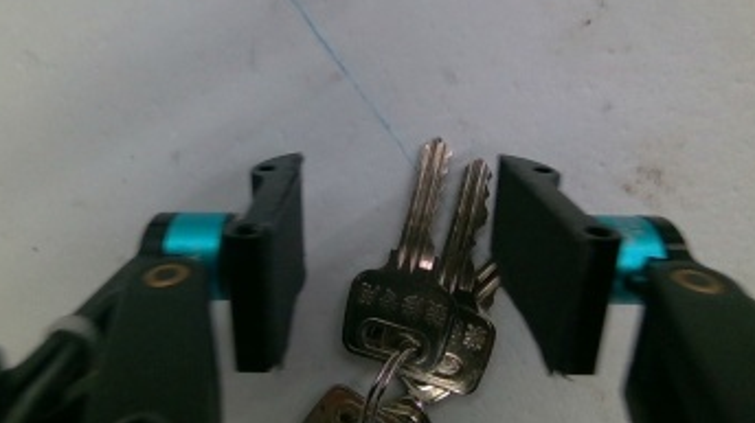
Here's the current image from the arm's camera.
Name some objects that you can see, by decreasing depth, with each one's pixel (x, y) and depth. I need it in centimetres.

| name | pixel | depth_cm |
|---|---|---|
| silver metal key | [486, 281] | 11.0 |
| silver metal key | [396, 305] | 10.7 |
| silver metal key | [464, 362] | 10.6 |

